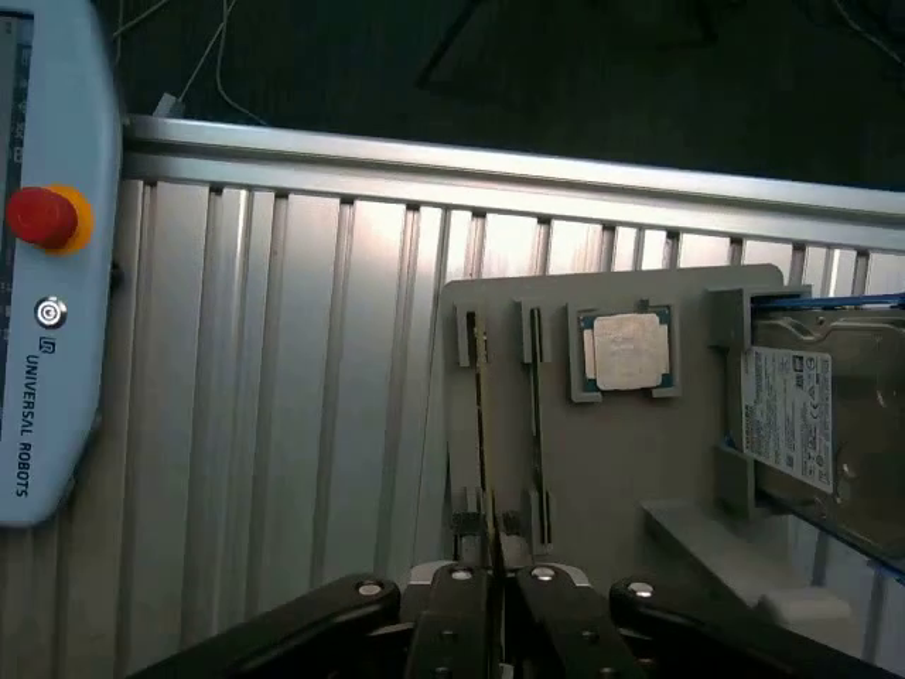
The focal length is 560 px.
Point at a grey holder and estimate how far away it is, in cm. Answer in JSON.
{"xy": [608, 468], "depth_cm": 33.8}
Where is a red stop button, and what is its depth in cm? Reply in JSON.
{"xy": [41, 215], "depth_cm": 27.6}
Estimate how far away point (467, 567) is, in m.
0.110
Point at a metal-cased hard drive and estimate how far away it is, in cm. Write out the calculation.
Position in the image: (827, 410)
Endpoints: (820, 309), (820, 525)
Span in pixels = 525 − 309 = 216 px
Real span ≈ 9.9 cm
Depth = focal length × real span / span in pixels = 560 × 9.9 / 216 = 25.7 cm
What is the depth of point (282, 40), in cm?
113.6
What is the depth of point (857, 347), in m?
0.224
